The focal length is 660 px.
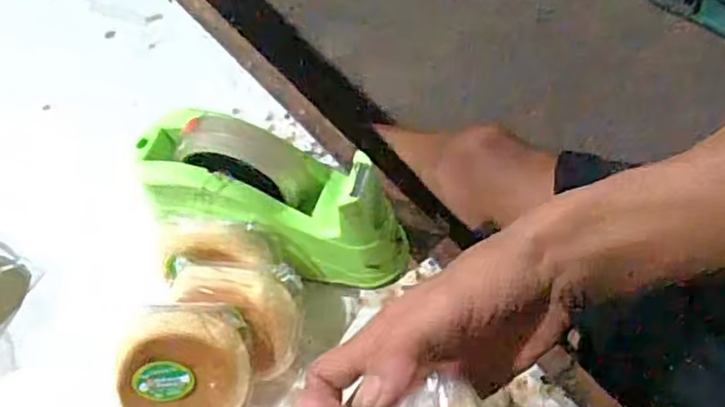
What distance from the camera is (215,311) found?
443mm

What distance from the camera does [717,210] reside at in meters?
0.304

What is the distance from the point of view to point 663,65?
3.482ft

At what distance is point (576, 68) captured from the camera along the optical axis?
1.104 m

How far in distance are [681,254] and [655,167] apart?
0.152 feet

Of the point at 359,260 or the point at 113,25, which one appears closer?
the point at 359,260

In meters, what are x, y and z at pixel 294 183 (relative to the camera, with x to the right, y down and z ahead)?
(-0.048, -0.014, 0.478)

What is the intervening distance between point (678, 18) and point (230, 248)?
0.842 m

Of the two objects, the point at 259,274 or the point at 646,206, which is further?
the point at 259,274

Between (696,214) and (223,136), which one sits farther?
(223,136)

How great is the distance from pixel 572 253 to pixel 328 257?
23.3 cm

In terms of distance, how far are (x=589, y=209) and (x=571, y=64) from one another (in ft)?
2.831

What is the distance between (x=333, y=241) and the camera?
481 mm

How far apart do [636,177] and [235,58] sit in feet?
1.447

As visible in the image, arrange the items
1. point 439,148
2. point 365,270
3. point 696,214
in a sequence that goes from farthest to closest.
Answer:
point 439,148 > point 365,270 > point 696,214

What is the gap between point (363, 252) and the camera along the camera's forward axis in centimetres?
48.5

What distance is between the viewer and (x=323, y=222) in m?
0.481

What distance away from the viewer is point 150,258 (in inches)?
20.22

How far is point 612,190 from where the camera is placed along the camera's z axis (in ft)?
1.037

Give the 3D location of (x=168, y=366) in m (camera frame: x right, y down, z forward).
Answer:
(-0.126, 0.107, 0.432)

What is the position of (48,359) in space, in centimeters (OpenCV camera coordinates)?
(-23.2, 11.7, 49.6)

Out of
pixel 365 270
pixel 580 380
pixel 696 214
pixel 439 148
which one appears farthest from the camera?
pixel 439 148
